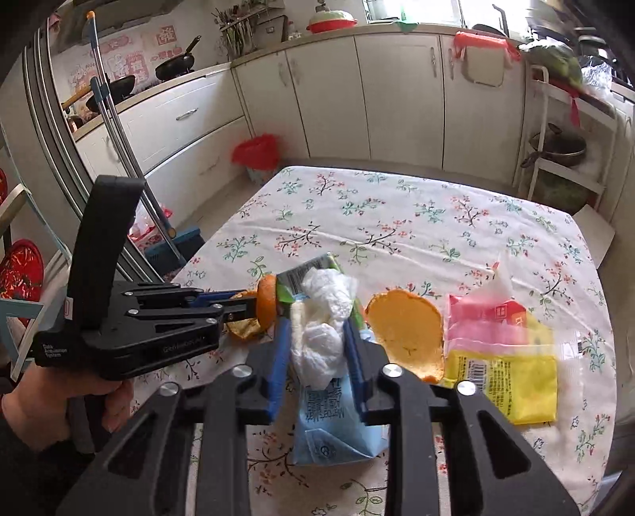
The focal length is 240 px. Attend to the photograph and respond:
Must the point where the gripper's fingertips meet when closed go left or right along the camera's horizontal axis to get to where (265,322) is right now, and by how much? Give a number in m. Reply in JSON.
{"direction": "left", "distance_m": 0.039}

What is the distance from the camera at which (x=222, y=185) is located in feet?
4.134

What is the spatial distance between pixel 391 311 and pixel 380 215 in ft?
0.467

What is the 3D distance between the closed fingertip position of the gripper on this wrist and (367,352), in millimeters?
42

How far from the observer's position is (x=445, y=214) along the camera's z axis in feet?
0.830

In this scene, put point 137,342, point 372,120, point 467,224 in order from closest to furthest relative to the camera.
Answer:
point 137,342 → point 467,224 → point 372,120

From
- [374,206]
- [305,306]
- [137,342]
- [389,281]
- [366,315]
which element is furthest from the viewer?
[374,206]

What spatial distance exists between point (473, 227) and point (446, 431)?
0.781 ft

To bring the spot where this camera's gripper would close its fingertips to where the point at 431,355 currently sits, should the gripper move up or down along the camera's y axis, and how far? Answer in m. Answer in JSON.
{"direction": "down", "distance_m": 0.022}

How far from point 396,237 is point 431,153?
0.973 m

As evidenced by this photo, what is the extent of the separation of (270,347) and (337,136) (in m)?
1.260

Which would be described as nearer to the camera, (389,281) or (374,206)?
(389,281)

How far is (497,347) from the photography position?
0.135 m

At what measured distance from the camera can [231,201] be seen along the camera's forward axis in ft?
4.185

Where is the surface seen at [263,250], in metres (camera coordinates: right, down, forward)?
(-0.059, -0.018, 0.265)

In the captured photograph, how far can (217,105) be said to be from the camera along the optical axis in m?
1.039

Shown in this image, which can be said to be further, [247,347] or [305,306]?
[247,347]

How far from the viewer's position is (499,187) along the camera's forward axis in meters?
0.865

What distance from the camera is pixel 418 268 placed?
0.210 metres

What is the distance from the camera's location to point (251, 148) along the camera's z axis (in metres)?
1.149

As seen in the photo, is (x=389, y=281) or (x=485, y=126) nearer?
(x=389, y=281)

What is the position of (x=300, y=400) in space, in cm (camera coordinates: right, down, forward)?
(-0.8, 6.6, 10.8)

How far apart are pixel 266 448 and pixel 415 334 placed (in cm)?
12.7

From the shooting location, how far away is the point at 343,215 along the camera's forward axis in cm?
28.2

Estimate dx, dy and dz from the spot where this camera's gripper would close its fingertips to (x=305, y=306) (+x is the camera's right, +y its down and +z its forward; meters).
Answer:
(-0.008, -0.015, 0.003)

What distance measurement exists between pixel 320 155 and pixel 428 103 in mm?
661

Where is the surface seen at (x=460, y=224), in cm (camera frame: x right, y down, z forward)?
(16.1, -4.8, 23.9)
